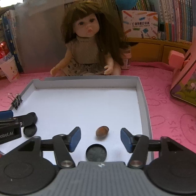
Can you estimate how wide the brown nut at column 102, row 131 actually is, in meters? 0.023 meters
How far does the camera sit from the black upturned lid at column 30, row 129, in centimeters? 21.1 centimeters
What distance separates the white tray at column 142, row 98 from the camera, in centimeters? 22.7 centimeters
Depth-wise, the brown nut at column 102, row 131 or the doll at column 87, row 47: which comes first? The brown nut
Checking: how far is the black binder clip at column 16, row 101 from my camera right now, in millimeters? 245 millimeters
